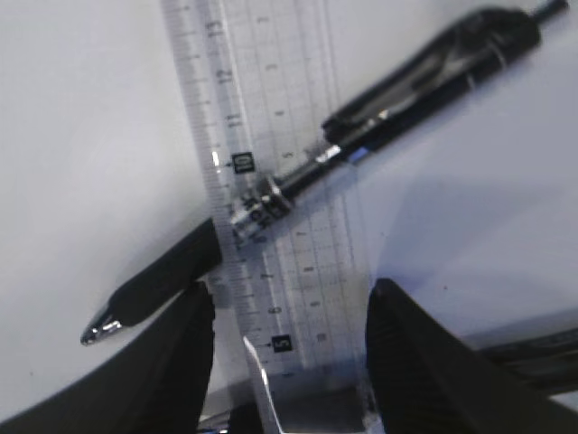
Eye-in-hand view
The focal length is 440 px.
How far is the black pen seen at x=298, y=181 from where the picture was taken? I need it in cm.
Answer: 11.2 cm.
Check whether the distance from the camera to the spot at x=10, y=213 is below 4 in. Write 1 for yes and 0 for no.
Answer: 0
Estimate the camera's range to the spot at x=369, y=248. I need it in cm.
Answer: 12.2 cm.
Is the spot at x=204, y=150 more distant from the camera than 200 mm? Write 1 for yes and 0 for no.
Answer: 0
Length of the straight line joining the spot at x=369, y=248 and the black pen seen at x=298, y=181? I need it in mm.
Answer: 29 mm.
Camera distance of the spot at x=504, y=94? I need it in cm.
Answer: 11.0 cm.
